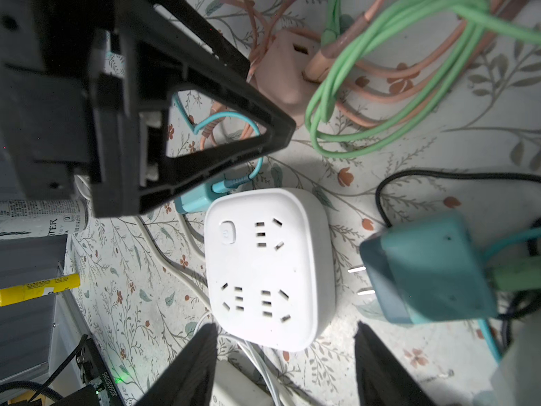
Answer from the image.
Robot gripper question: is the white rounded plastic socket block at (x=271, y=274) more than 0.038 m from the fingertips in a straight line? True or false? True
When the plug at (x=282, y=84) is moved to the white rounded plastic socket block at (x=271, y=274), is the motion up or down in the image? down
